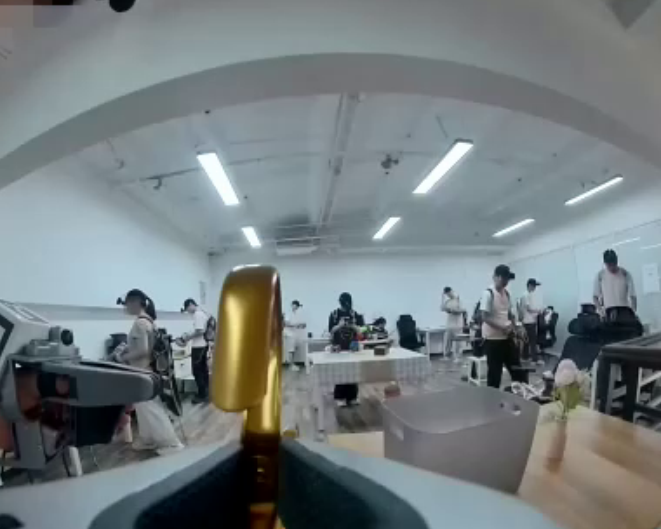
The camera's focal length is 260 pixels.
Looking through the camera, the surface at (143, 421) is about 1.65 m away.
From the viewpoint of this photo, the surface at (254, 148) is 3.09 m away.
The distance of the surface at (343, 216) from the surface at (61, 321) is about 5.32 m.
